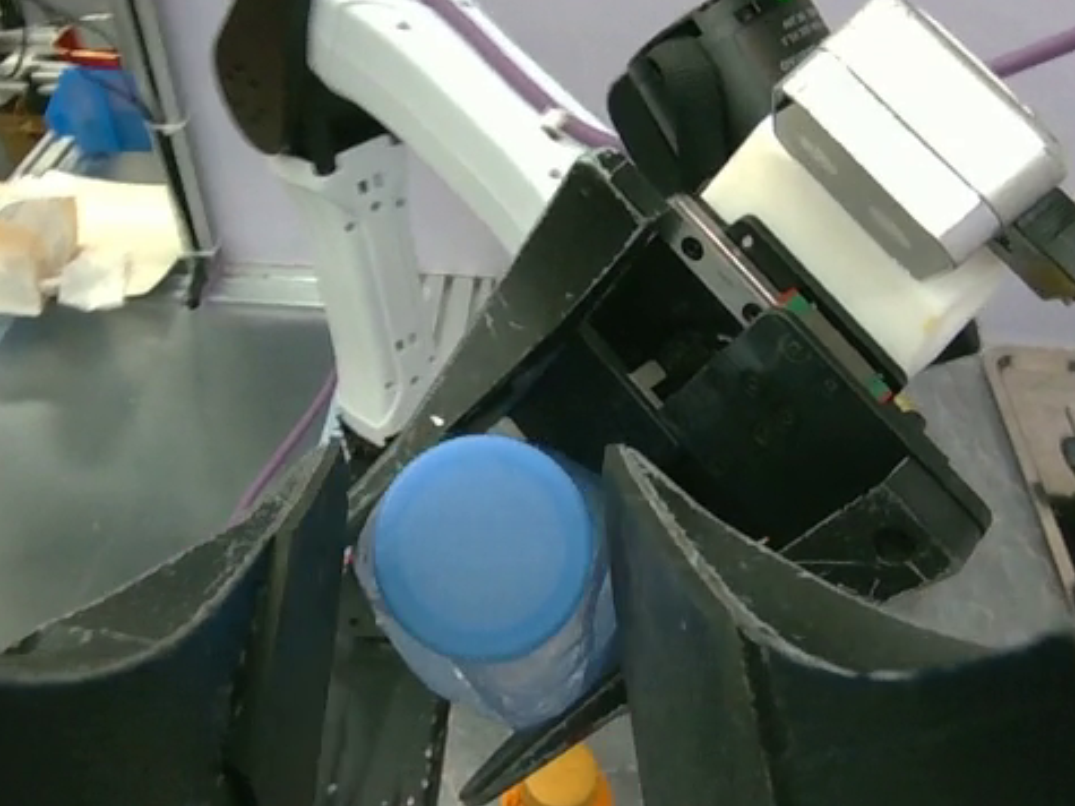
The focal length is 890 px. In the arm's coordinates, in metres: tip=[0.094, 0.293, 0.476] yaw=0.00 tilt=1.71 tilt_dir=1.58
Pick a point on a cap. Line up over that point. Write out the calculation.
Cap: pixel (485, 549)
Spot straight below the gripper: below the image
Offset right in the image ≈ 0.001 m
Offset up in the image ≈ -0.024 m, after correcting for the viewing angle (in raw pixels, the point is above the landing spot)
Image right, in the arm's axes = (cos(yaw), sin(yaw)) = (cos(0.00), sin(0.00)) = (1.000, 0.000)
Image up, in the arm's axes = (-sin(yaw), cos(yaw)) = (0.000, 1.000)
Move = offset right * image right + offset up * image up = 0.001 * (1.000, 0.000) + (-0.024) * (0.000, 1.000) = (0.001, -0.024) m
New position = tip + move = (0.094, 0.293) + (0.001, -0.024) = (0.095, 0.269) m
Distance to move = sqrt(0.001^2 + (-0.024)^2) = 0.024 m
Lined up to begin with (within 0.02 m)? 0.024 >= 0.02, so no
